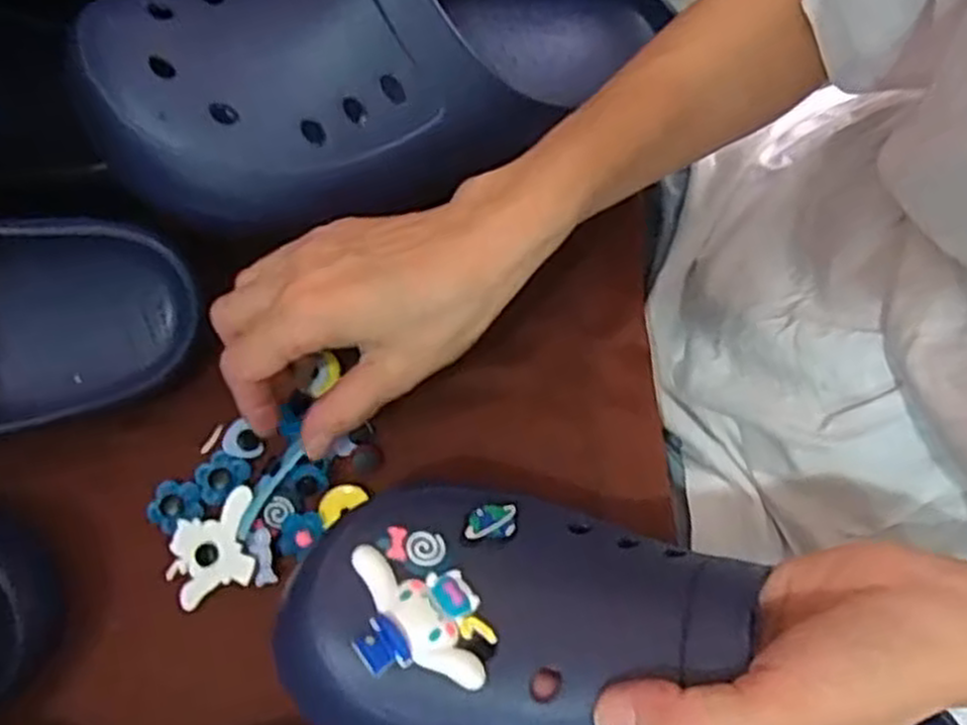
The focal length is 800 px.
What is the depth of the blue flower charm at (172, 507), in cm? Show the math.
Opposite edges: (147, 517), (200, 489)
True span ~ 2.7 cm
Span in the image = sqrt((200 - 147)**2 + (517 - 489)**2) = 60 px
Distance = focal length * true span / span in the image = 800 * 2.7 / 60 = 36.0 cm
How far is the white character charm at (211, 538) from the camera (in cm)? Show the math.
Opposite edges: (247, 486), (183, 610)
True span ~ 6.3 cm
Span in the image = sqrt((247 - 183)**2 + (610 - 486)**2) = 140 px
Distance = focal length * true span / span in the image = 800 * 6.3 / 140 = 36.0 cm
